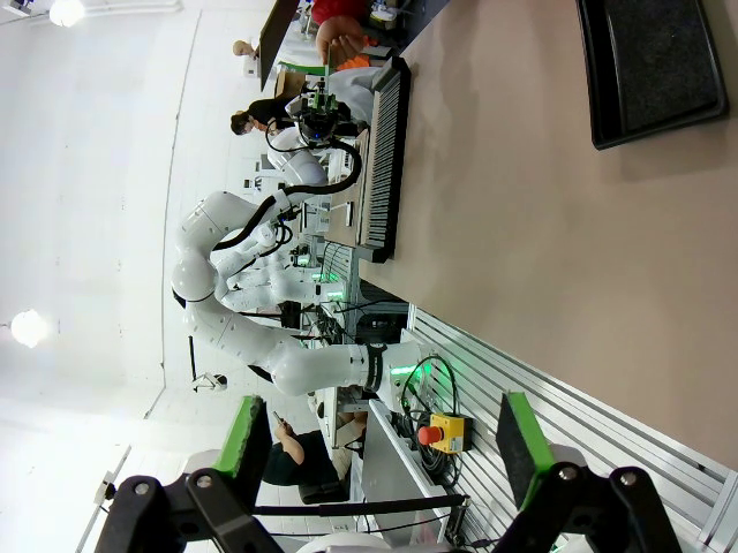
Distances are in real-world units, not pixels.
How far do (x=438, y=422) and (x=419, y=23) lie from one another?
381.8 centimetres

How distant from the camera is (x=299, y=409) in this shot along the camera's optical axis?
15.132 feet

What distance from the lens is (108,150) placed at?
4.313 m

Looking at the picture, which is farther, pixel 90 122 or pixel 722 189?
pixel 90 122

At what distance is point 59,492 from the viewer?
2.541 metres

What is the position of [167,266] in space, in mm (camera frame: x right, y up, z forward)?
(-2549, 255, 4781)

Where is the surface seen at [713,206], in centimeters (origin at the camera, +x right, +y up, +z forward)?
(23.6, 5.5, 21.2)

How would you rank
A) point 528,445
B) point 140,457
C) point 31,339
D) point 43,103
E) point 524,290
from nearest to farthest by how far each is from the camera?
1. point 528,445
2. point 524,290
3. point 31,339
4. point 140,457
5. point 43,103

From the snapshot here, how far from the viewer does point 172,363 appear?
5.051 meters

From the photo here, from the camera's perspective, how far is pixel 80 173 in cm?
427.1

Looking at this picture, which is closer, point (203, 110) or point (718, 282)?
point (718, 282)

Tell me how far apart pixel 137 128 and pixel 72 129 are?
1004 millimetres

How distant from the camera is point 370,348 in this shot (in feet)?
3.523

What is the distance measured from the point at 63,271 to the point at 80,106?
2191 mm

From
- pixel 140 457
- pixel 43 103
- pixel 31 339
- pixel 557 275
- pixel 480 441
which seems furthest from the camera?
pixel 43 103

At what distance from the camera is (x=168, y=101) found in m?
4.375

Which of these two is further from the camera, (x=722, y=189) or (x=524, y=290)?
(x=524, y=290)

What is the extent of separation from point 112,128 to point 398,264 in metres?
5.131

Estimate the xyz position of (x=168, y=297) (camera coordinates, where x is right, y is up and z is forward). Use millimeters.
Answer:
(-2574, -138, 4864)

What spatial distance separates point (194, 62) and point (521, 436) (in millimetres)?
5578

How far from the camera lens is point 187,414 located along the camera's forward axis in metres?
4.657

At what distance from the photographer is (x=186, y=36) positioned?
4228 mm

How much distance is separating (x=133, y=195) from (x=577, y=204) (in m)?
5.337
